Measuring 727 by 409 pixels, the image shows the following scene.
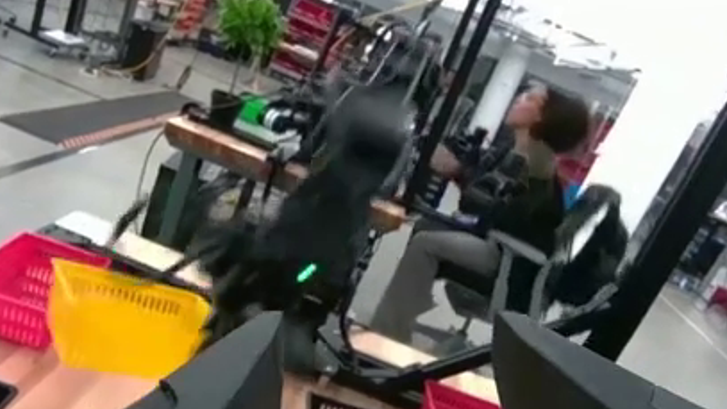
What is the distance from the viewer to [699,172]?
25.10 inches

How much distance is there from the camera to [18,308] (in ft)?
1.851

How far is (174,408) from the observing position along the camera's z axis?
6.6 centimetres

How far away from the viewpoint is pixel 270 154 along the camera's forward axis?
178.9cm

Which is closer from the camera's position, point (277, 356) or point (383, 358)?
point (277, 356)

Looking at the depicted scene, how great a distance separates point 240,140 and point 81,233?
1058mm

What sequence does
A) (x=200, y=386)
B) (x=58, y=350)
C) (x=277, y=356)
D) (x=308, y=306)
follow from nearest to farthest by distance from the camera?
(x=200, y=386) → (x=277, y=356) → (x=58, y=350) → (x=308, y=306)

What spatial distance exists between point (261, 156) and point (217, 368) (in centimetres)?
173.7

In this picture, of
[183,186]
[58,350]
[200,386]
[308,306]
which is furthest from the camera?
[183,186]

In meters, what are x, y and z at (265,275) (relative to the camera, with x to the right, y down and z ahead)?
(-0.080, 0.058, 0.463)

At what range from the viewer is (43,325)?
1.885ft

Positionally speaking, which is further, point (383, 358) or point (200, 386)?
point (383, 358)

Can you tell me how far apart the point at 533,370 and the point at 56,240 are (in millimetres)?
813

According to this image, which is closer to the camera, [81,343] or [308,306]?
[81,343]

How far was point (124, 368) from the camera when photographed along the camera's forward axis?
60.0cm

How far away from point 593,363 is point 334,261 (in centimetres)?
39.0

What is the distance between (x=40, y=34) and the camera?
5.289 meters

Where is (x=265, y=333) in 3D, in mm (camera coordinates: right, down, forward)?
(-16, 21, 92)

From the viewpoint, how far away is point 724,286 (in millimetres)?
5043

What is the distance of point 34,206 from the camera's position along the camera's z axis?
9.054ft

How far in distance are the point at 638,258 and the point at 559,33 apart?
4.413 metres

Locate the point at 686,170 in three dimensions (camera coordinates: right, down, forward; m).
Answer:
(0.356, -0.037, 0.650)

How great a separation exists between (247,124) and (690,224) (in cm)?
147.3
